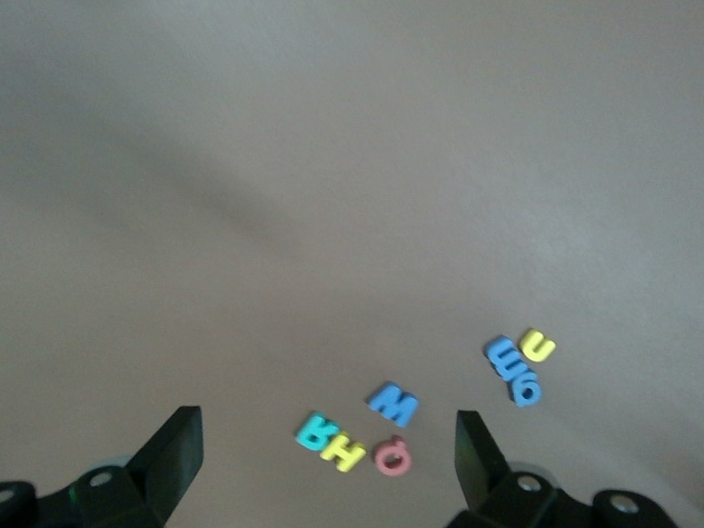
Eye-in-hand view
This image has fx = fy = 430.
Estimate how far from the lens the spot at (314, 419) is.
=> Roughly 389 mm from the viewpoint.
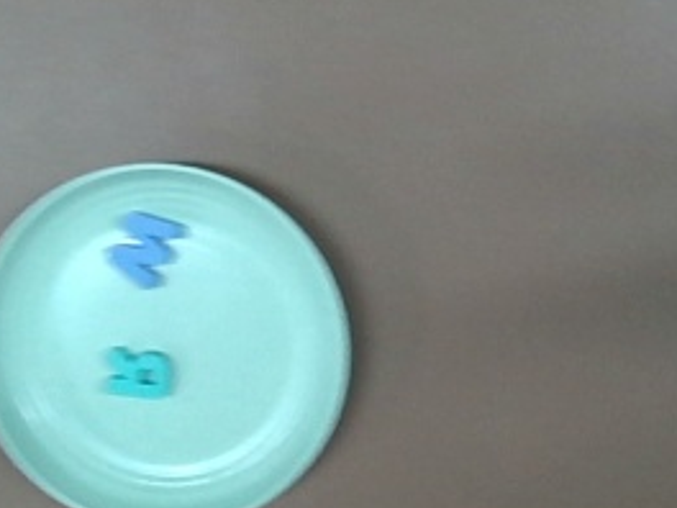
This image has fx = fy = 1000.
Estimate how far from the lens the spot at (516, 139) is.
=> Roughly 532 mm from the viewpoint.
